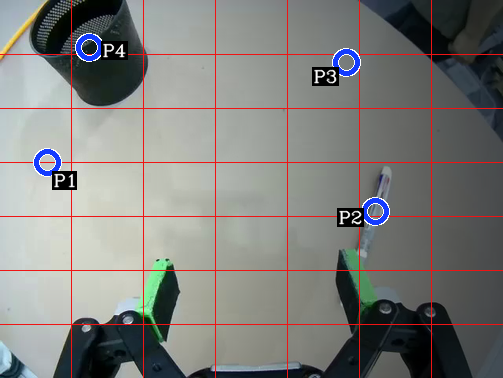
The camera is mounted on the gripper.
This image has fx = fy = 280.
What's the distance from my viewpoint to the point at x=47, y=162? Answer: 22.2 centimetres
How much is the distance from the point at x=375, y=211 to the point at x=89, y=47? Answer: 27.2 centimetres
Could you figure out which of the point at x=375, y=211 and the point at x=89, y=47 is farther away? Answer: the point at x=375, y=211
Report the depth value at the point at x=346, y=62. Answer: 27.2 centimetres
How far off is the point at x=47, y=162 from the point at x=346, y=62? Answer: 32.1 centimetres
